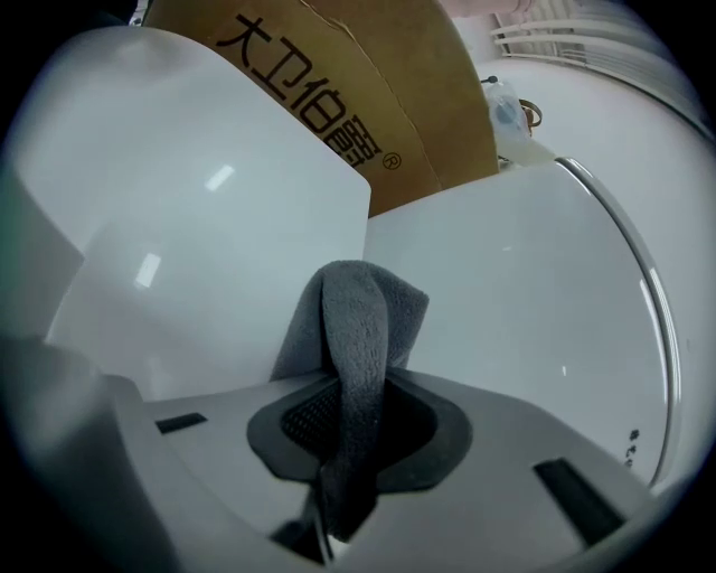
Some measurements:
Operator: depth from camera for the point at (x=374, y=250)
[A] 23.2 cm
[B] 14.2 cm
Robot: [A]
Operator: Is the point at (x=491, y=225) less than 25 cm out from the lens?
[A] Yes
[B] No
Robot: [A]
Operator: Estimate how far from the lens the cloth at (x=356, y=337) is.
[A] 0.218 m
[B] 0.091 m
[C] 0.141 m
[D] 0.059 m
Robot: [B]
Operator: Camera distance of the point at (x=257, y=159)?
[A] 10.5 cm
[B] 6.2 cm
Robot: [A]
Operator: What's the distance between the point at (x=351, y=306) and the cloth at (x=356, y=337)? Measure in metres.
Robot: 0.018 m
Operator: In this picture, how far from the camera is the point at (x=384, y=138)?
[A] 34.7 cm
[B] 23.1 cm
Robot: [B]
